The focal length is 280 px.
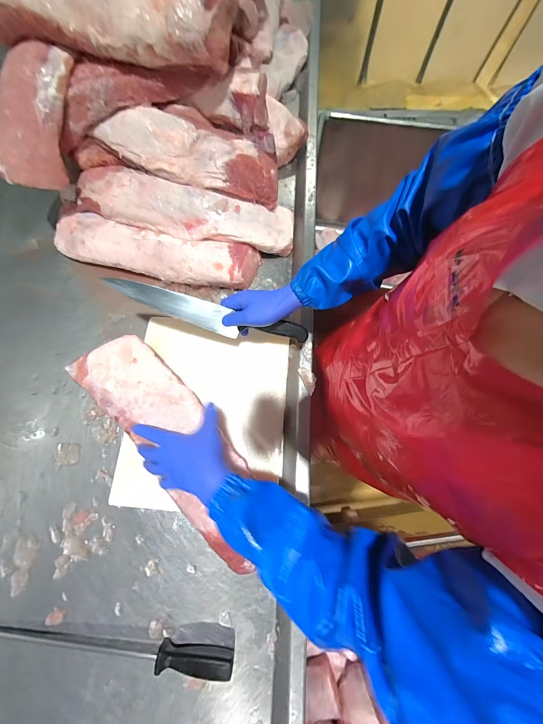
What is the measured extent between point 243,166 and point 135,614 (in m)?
0.85

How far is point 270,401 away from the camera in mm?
548

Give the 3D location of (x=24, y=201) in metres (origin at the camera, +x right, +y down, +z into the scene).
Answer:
(-0.638, -0.413, 0.722)

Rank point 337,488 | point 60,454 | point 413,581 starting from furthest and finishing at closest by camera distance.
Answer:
point 337,488 → point 60,454 → point 413,581

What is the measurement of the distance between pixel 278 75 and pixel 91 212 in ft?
2.00

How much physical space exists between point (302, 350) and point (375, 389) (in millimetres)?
269

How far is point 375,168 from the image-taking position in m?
1.15

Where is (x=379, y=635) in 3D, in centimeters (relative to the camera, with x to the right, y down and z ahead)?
(9.3, 23.7, 24.3)

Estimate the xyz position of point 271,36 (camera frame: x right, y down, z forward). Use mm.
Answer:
(-1, -875, 761)

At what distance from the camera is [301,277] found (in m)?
0.44

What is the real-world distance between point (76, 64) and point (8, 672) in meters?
1.04

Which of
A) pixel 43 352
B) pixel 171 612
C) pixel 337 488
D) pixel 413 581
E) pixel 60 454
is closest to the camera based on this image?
pixel 413 581

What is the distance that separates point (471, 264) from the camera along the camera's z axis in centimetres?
19.4

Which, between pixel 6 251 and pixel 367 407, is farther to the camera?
pixel 6 251

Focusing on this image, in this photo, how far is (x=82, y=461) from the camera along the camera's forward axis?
1.769 feet

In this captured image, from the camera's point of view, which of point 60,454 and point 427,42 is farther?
point 427,42

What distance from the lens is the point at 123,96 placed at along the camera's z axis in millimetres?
525

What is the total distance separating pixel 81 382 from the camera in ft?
1.64

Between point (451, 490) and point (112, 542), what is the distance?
1.846ft

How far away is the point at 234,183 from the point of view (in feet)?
1.86

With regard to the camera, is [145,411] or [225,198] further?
[225,198]

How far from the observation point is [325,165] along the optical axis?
1142 millimetres

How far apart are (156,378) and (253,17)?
0.93 meters
